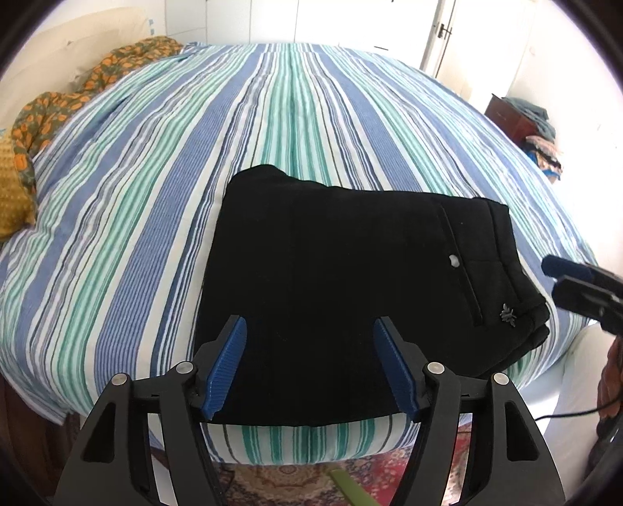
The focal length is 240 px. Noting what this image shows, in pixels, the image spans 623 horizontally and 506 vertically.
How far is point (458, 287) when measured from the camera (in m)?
0.163

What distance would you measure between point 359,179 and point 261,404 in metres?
0.288

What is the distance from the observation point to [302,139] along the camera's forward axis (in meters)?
0.355

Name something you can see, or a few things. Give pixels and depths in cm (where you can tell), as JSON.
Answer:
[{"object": "orange patterned blanket", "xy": [78, 93]}, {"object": "black pants", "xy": [350, 272], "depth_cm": 17.6}, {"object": "patterned rug", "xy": [296, 482]}, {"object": "striped bed", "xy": [155, 194], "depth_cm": 26.2}]

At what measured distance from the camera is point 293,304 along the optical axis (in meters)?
0.166

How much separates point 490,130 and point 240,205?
2.864 ft

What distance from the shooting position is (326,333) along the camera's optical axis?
151 millimetres

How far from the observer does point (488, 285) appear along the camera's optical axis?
0.539 ft

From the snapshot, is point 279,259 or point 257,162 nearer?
point 279,259

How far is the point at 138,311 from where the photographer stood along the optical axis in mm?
171

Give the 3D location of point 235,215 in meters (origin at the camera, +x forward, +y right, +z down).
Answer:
(0.218, -0.069, -0.040)

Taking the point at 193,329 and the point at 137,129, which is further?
the point at 137,129

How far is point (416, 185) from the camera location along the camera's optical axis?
31.6cm

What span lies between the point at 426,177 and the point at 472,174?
0.450 feet

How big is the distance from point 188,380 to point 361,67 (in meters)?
1.094

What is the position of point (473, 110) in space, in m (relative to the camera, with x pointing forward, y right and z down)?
(0.668, 0.680, -0.606)

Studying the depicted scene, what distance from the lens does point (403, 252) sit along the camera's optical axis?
0.182m

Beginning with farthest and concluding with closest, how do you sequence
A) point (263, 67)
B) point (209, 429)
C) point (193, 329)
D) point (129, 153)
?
point (263, 67) > point (129, 153) > point (193, 329) > point (209, 429)
